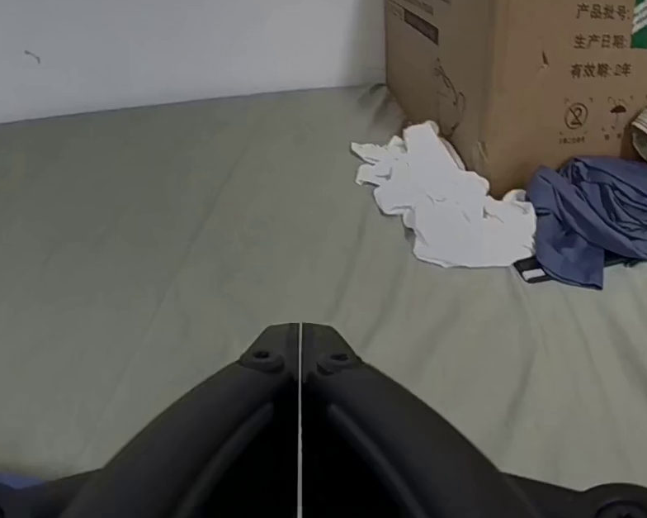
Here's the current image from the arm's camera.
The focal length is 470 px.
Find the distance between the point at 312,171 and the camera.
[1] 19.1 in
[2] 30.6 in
[2]
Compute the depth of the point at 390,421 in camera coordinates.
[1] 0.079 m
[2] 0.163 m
[1]
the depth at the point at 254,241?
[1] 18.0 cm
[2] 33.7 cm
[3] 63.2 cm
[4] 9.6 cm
[3]
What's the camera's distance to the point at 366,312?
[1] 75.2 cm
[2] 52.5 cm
[2]
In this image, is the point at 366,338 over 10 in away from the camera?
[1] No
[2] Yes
[2]
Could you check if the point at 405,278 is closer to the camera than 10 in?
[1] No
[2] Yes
[1]
